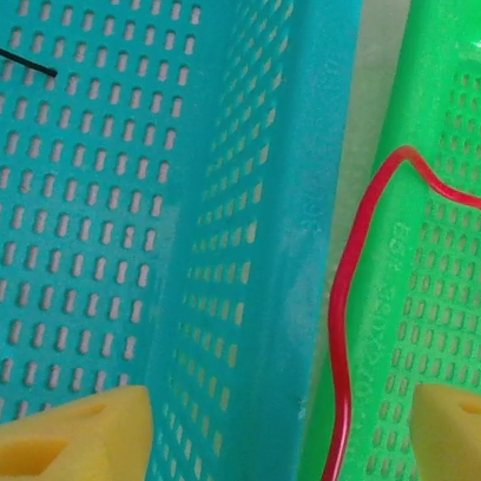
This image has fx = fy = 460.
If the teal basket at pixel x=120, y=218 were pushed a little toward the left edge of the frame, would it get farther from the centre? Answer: yes
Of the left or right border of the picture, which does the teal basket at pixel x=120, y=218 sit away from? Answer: right
